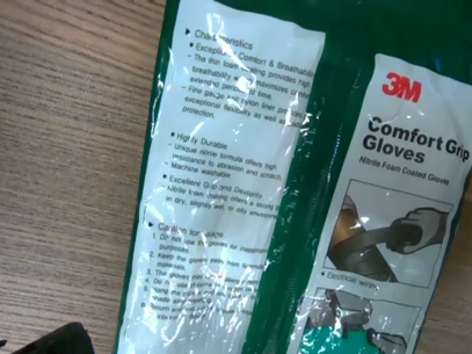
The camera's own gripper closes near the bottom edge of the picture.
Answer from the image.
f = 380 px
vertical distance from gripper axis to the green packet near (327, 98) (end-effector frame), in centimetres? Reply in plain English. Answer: Looking through the wrist camera, the vertical separation between the gripper's forward line and the green packet is 4.8 cm up.
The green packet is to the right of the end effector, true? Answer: Yes.
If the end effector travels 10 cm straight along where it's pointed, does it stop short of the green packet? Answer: No.
